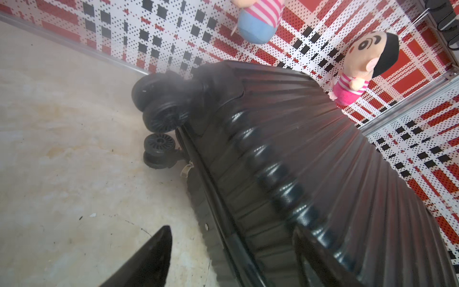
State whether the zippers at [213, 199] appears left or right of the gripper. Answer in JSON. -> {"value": "left"}
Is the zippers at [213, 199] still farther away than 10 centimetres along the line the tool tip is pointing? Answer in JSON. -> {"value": false}
